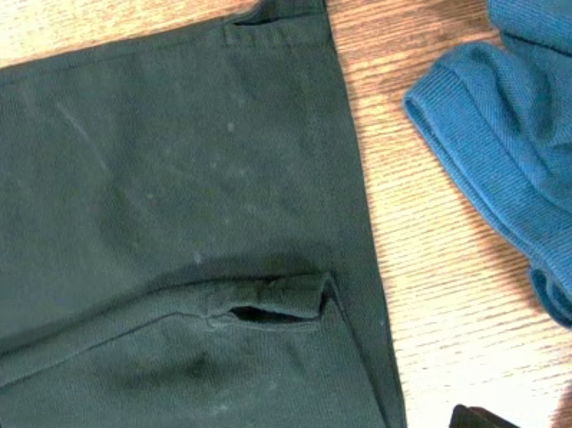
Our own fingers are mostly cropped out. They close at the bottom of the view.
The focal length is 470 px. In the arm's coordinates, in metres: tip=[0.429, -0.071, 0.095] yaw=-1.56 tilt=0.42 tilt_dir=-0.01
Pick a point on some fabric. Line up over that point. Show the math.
Fabric: pixel (556, 119)
Going straight down, the gripper lands at: (234, 334)
Gap right in the image: about 0.123 m
Gap up in the image: about 0.087 m
Image right, in the arm's axes = (cos(yaw), sin(yaw)) = (cos(-1.56), sin(-1.56)) = (0.011, -1.000)
Image up, in the arm's axes = (-sin(yaw), cos(yaw)) = (1.000, 0.011)
Move = gap right * image right + gap up * image up = 0.123 * (0.011, -1.000) + 0.087 * (1.000, 0.011) = (0.088, -0.122) m
Target = tip + move = (0.429, -0.071) + (0.088, -0.122) = (0.517, -0.193) m
Length of the move = sqrt(0.088^2 + (-0.122)^2) = 0.150 m
Lined up to begin with (within 0.02 m)? 0.150 >= 0.02, so no
